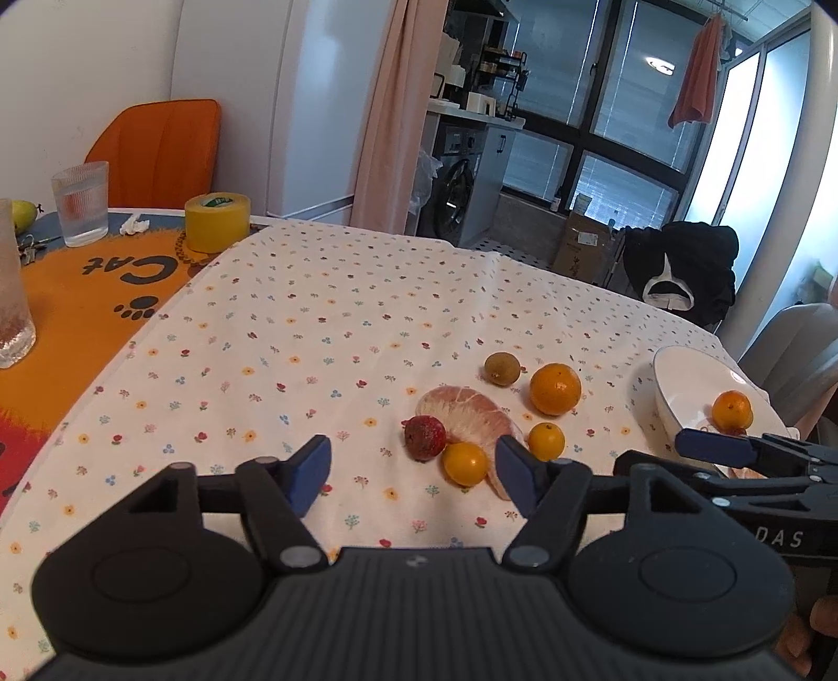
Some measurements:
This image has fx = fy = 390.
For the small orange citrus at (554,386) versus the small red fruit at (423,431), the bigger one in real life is the small orange citrus.
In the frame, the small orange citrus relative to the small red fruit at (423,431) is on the right.
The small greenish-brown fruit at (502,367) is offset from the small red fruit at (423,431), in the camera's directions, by 61 mm to the right, 34 mm up and 70 mm forward.
